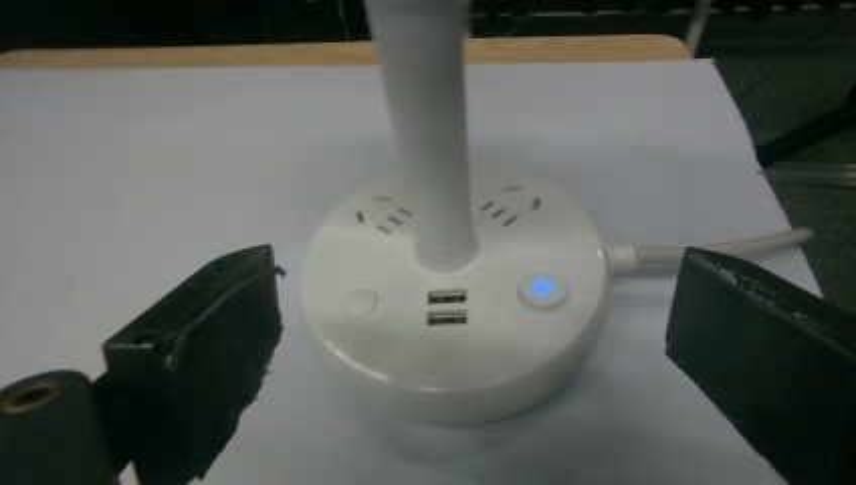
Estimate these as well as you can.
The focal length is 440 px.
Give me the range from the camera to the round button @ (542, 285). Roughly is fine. 6 in
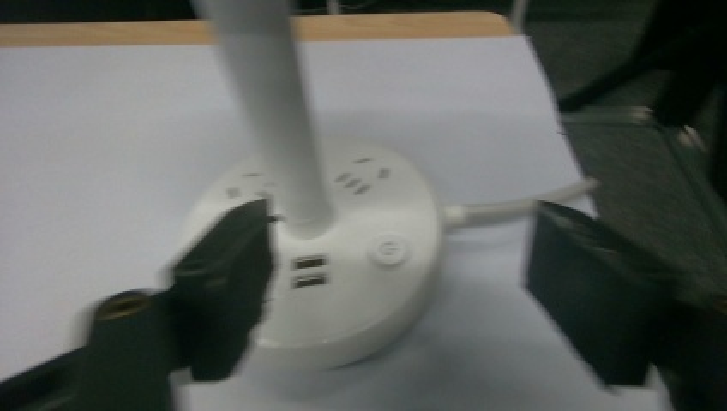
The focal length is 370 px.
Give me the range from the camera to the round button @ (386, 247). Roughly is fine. 6 in
